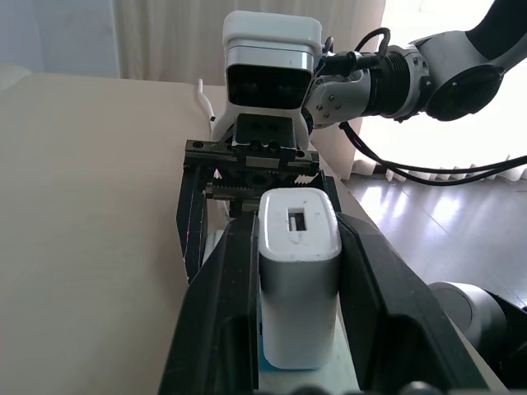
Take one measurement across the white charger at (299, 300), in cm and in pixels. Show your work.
Real size ≈ 6.0 cm
Opposite edges: (299, 188), (299, 369)
Size in pixels = 369 − 188 = 181 px
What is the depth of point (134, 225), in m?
0.218
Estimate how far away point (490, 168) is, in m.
0.275
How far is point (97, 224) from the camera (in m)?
0.217
